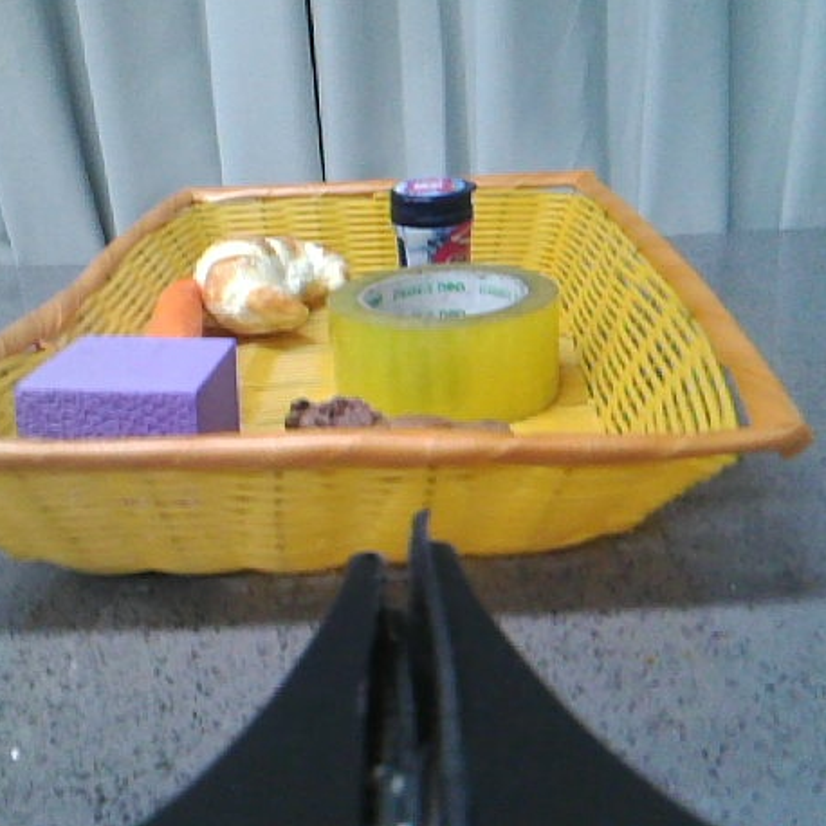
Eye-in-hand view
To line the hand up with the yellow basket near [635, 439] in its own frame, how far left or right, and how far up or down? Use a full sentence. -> To center the yellow basket near [635, 439] on the tool axis, the gripper moves 7cm right and 3cm down.
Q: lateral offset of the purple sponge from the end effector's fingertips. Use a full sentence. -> The horizontal offset in the image from the tool tip to the purple sponge is 9cm left.
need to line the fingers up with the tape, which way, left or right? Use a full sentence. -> The tape is positioned to the gripper's right.
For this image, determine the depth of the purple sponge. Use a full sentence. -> From the lens, the purple sponge is about 29cm away.
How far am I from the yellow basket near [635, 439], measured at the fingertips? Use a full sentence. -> Distance from the claw tips to the yellow basket is estimated at 15cm.
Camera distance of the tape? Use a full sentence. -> The camera depth at the tape is 38cm.
